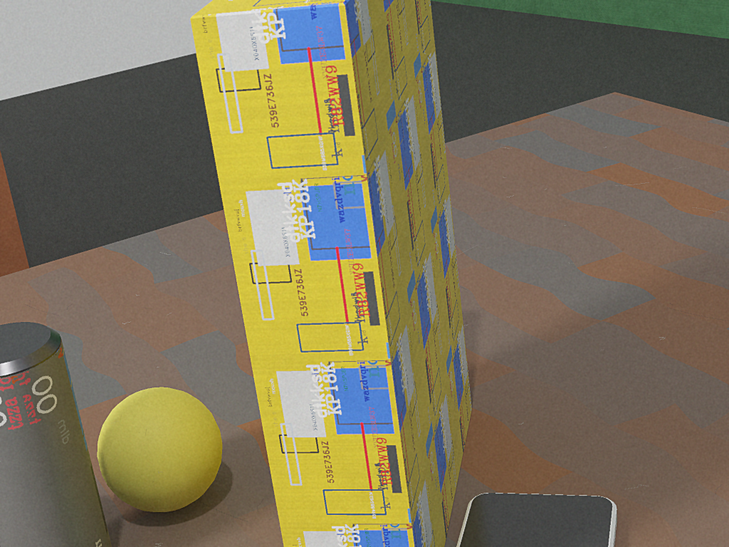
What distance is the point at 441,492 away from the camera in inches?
24.63

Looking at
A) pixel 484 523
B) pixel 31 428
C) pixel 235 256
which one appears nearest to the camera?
pixel 235 256

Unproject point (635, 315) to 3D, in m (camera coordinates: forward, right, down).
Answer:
(0.837, 0.179, 0.027)

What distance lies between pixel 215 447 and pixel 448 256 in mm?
160

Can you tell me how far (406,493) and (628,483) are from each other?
0.172 metres

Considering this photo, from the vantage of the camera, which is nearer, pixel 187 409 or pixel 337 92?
pixel 337 92

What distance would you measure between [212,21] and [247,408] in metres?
0.364

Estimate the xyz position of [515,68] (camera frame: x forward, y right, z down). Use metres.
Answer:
(4.447, 0.530, -0.719)

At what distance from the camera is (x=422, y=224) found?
603 mm

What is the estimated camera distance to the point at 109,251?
1063 mm

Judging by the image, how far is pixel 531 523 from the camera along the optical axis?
2.052 ft

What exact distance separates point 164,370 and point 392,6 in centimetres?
37.8

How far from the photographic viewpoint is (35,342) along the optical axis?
1.933 feet

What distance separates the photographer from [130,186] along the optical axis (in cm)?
375.5

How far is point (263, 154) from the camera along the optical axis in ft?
1.595

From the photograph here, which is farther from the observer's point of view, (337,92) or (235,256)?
(235,256)

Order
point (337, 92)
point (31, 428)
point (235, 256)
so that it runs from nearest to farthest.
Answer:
1. point (337, 92)
2. point (235, 256)
3. point (31, 428)

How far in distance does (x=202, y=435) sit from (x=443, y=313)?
0.465 feet

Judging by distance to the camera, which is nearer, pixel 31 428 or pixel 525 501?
pixel 31 428

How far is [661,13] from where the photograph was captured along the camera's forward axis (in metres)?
4.654

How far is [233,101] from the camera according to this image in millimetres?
479

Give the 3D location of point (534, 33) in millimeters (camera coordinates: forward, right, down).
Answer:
(4869, 651, -918)

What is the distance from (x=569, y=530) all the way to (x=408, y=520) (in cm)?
11.0
